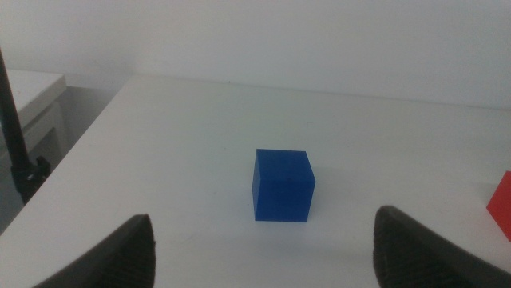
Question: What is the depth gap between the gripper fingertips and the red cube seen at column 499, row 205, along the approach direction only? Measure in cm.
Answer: 21.5 cm

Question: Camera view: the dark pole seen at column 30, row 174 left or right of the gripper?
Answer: left

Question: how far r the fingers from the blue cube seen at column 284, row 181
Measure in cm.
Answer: 19.7 cm

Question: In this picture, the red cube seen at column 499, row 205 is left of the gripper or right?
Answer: right

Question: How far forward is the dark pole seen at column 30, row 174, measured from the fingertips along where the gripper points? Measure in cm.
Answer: 31.7 cm

